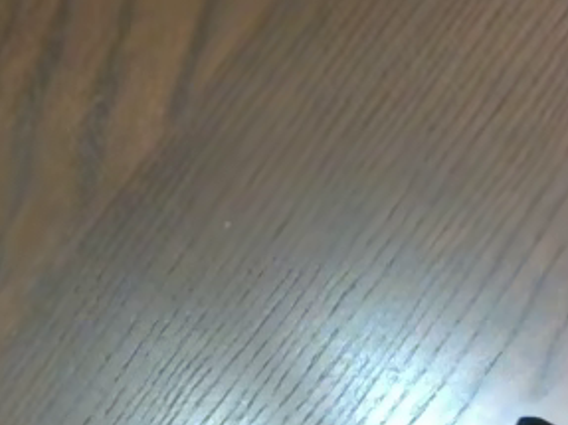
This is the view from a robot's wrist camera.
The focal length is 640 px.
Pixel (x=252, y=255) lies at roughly 22.6cm from the camera.
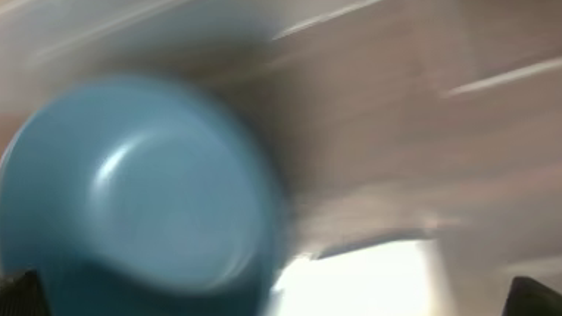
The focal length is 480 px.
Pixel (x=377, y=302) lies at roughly 29.3cm from the camera.
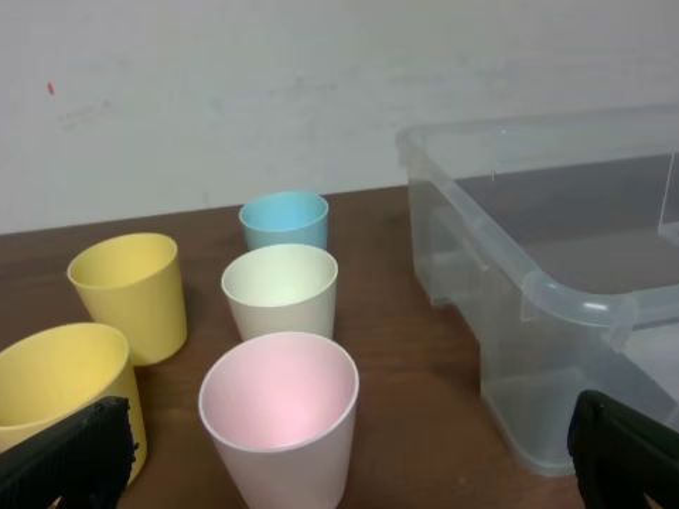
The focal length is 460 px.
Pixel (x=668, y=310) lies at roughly 18.1cm from the camera.
